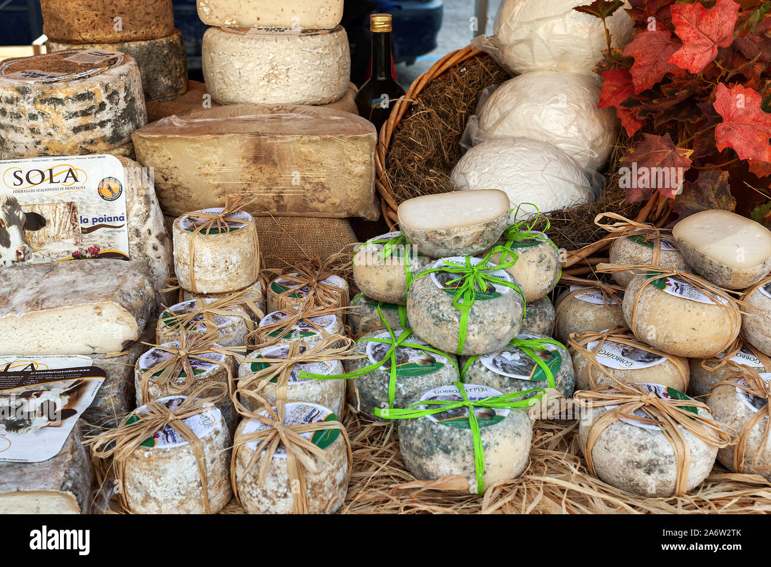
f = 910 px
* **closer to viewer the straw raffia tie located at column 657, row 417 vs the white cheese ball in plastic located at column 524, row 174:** The straw raffia tie.
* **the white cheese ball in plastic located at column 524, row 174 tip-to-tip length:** 18cm.
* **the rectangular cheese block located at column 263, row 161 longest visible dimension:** 31cm.
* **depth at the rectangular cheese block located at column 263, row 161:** 121cm.
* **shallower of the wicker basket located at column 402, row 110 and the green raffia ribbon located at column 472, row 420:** The green raffia ribbon.
